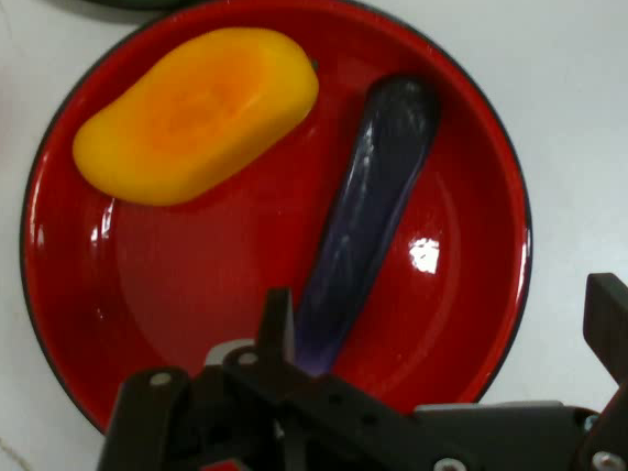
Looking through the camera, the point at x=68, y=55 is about 35.6 centimetres away.
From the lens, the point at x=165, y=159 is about 30.3 centimetres away.
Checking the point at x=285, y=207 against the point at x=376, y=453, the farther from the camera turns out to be the point at x=285, y=207.
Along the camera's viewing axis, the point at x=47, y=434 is 35.0 centimetres out.
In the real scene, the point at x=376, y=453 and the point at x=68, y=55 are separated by 31.9 centimetres, point to point.
